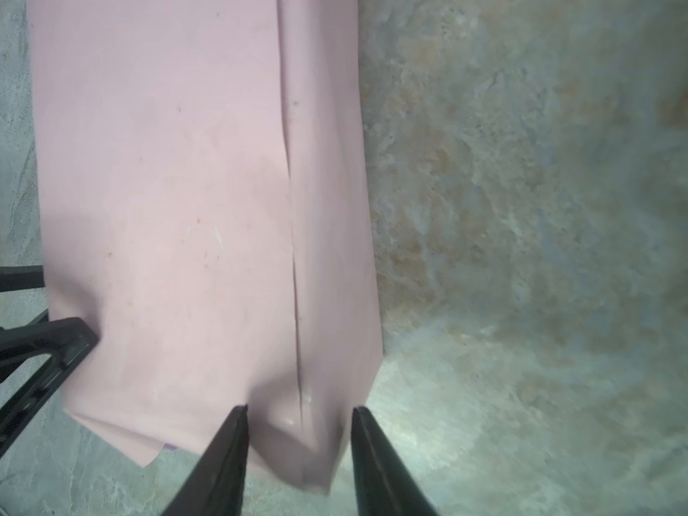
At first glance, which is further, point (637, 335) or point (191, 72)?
point (637, 335)

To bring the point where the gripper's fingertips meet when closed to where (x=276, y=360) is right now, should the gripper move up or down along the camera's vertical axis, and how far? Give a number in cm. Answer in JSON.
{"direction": "up", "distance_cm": 2.1}

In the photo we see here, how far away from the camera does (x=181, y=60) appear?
90 millimetres

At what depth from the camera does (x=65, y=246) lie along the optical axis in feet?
0.379

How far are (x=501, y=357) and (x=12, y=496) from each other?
529 millimetres

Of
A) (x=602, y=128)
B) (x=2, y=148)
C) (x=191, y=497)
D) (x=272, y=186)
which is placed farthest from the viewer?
(x=2, y=148)

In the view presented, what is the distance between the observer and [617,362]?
0.132 meters

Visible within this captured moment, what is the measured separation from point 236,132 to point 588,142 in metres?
0.137

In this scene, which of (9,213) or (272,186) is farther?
(9,213)

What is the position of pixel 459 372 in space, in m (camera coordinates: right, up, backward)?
(0.053, -0.051, -0.148)

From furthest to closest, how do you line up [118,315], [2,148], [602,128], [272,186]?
[2,148] > [602,128] > [118,315] > [272,186]

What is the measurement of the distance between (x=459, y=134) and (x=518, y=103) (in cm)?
2.4

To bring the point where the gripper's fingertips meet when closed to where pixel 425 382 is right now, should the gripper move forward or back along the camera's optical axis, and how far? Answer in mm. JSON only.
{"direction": "forward", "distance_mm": 59}

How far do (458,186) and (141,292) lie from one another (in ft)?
0.475

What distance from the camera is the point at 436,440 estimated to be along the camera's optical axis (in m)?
0.152

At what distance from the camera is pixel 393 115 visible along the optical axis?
5.92 inches

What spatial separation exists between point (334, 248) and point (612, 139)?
0.118 metres

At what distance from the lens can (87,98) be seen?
4.14 inches

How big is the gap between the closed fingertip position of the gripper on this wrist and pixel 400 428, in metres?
0.083

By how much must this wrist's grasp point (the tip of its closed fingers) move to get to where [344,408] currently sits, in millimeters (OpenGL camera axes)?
(15, 2, -7)

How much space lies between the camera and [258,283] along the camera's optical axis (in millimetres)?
87

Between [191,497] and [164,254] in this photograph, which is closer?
[191,497]

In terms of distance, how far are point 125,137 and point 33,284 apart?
0.313 feet

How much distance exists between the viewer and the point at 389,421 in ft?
0.517

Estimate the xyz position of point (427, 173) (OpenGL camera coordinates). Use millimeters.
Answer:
(38, 38, -148)

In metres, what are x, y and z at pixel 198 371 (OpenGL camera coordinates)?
(-0.053, -0.038, -0.097)

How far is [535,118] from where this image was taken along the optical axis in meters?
0.135
